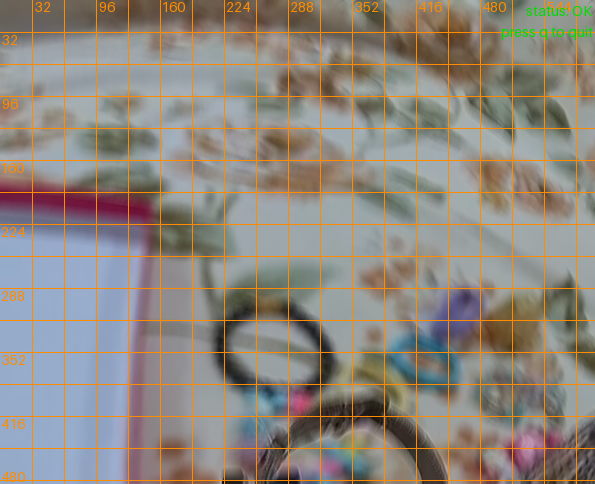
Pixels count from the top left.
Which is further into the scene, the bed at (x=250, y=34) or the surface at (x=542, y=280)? The bed at (x=250, y=34)
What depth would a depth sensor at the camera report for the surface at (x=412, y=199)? Roughly 40.6 cm
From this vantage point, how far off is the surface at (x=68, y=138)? Roughly 36.9 cm
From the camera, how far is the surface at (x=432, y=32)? Roughly 66.4 cm
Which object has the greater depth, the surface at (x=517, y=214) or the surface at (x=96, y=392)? The surface at (x=517, y=214)
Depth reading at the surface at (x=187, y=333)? Roughly 25.6 cm
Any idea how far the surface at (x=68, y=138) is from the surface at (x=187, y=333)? Roughly 21.0 cm
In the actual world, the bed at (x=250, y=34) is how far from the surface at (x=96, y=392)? Roughly 48.3 cm
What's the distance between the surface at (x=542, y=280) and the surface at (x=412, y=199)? Roughly 12.2 cm
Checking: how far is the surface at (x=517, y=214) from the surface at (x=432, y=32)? Roughly 33.1 cm
